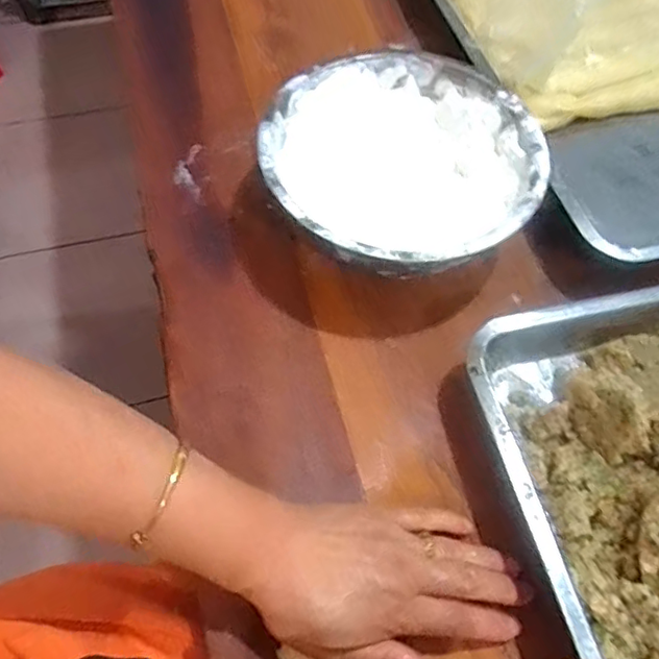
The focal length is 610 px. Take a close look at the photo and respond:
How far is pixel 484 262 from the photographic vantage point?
0.515 meters

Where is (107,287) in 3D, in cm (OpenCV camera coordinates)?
(-46.6, -8.9, 127.7)

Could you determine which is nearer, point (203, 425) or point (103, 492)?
point (103, 492)

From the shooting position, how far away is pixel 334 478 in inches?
16.98

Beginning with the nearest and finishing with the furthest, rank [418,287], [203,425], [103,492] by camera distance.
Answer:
1. [103,492]
2. [203,425]
3. [418,287]

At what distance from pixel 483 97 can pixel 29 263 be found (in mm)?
1110

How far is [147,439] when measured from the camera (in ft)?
1.094

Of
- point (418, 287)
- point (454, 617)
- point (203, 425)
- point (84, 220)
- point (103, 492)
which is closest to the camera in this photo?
point (103, 492)

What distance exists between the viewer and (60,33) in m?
1.719

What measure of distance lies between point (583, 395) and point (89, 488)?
317 millimetres

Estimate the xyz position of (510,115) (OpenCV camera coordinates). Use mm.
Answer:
(152, -180, 509)

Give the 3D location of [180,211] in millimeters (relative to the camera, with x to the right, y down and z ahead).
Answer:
(-132, -105, 537)

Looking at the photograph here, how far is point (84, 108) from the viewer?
5.055 feet

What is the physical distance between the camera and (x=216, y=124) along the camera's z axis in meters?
0.587

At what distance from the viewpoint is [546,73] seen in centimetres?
59.5

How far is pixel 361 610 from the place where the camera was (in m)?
0.343

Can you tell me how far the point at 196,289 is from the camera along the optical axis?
497 mm

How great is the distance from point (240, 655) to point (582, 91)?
578 mm

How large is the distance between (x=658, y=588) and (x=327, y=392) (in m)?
0.244

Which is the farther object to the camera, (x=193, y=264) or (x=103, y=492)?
(x=193, y=264)

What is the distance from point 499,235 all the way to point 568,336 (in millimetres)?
95

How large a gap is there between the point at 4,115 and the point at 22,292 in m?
0.533

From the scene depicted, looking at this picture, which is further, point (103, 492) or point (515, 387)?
point (515, 387)
